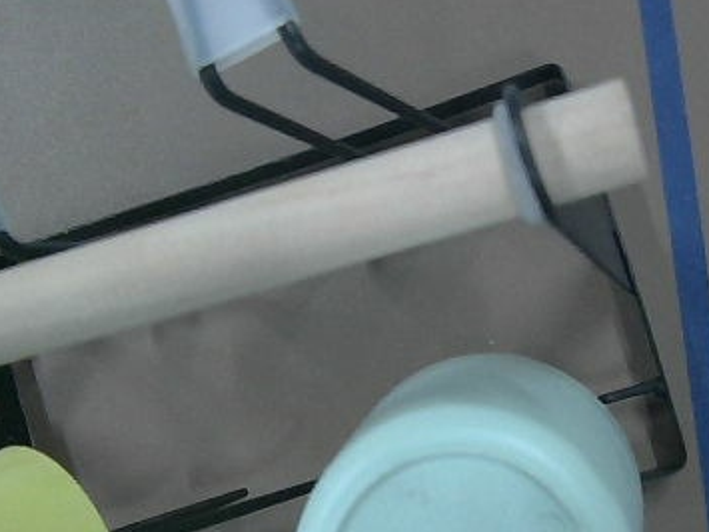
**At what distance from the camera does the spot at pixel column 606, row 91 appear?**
4.8 in.

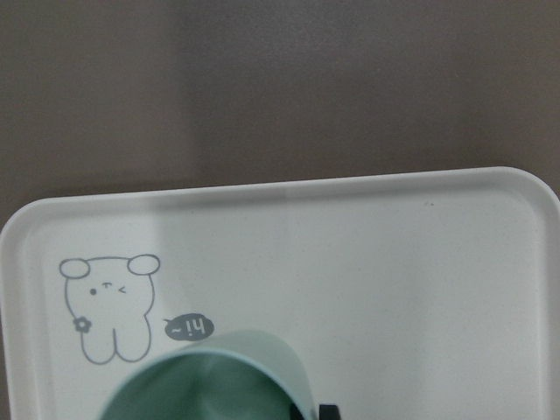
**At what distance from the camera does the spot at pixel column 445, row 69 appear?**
8.7 in.

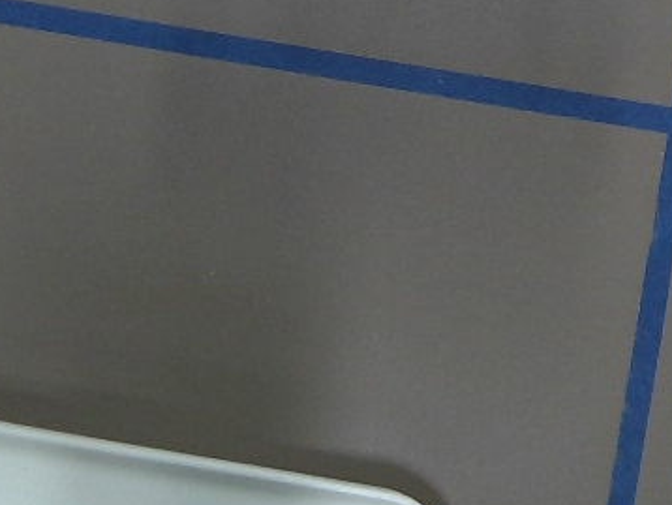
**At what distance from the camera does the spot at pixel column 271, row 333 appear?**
13.0 in.

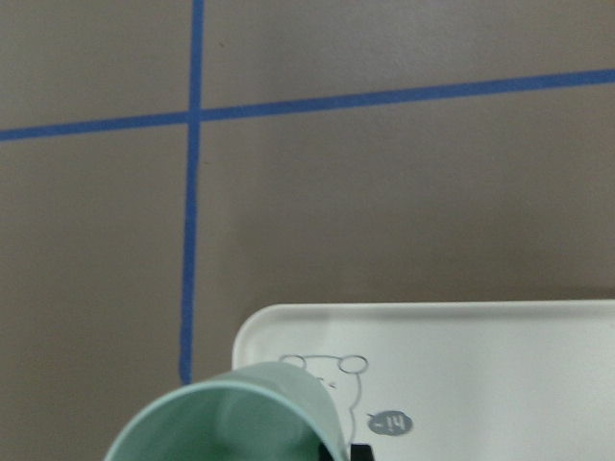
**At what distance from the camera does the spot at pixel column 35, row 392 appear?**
13.5 in.

